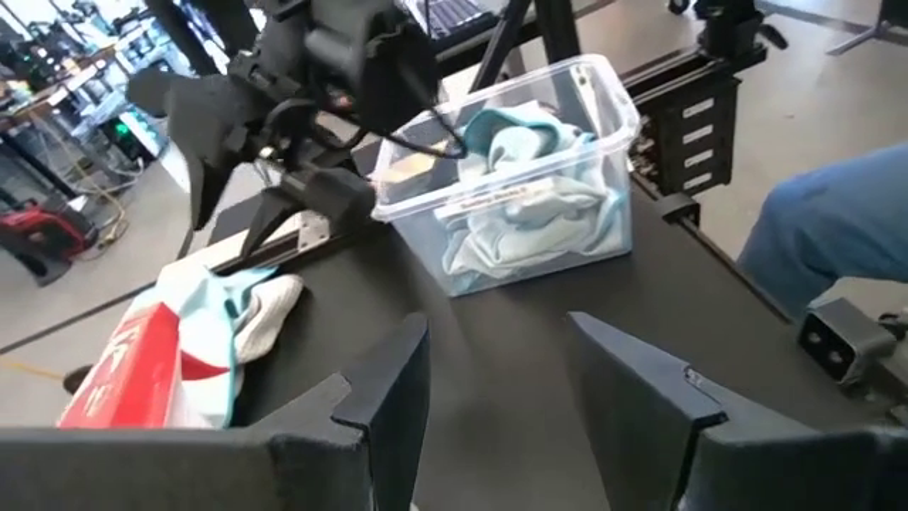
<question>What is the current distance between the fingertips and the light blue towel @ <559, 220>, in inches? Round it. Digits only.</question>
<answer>14</answer>
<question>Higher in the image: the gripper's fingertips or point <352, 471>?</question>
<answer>the gripper's fingertips</answer>
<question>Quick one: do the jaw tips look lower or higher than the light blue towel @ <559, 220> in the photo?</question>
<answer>lower</answer>
